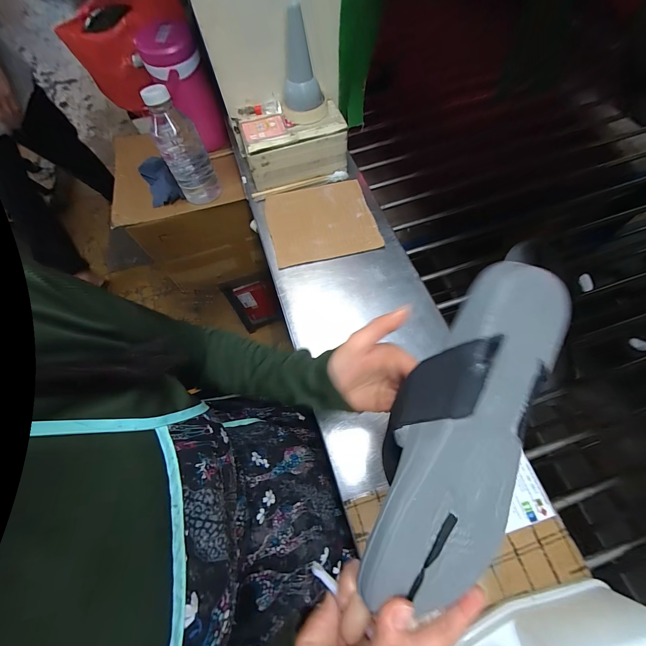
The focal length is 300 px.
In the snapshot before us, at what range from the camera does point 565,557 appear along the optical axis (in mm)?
336

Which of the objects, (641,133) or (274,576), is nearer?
(274,576)

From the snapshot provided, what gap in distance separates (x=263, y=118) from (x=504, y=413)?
629 millimetres

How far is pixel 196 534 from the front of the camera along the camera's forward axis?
0.214m

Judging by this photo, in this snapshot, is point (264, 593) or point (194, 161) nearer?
point (264, 593)

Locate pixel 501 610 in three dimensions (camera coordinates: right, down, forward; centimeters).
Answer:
(18.4, 29.7, 30.9)

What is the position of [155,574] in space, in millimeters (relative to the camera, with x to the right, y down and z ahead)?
(-100, 151, 180)

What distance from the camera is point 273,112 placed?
570 millimetres

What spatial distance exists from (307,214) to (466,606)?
1.824 ft

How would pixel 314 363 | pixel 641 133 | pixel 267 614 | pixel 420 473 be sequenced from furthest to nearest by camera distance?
pixel 641 133
pixel 267 614
pixel 314 363
pixel 420 473

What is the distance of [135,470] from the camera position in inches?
7.55

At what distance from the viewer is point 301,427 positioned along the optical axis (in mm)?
481

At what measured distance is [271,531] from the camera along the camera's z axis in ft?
1.161

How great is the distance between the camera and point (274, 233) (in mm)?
553

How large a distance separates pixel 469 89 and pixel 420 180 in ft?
1.084

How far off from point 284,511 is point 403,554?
0.222 metres

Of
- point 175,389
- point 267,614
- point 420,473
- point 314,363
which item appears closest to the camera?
point 420,473

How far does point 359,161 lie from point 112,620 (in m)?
0.832

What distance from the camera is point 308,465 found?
43.5 centimetres

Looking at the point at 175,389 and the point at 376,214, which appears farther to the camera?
the point at 376,214

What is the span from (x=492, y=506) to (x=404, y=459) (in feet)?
0.240

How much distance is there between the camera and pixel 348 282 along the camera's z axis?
0.505 meters

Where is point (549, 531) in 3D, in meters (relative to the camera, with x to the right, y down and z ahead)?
(0.261, 0.240, 0.345)
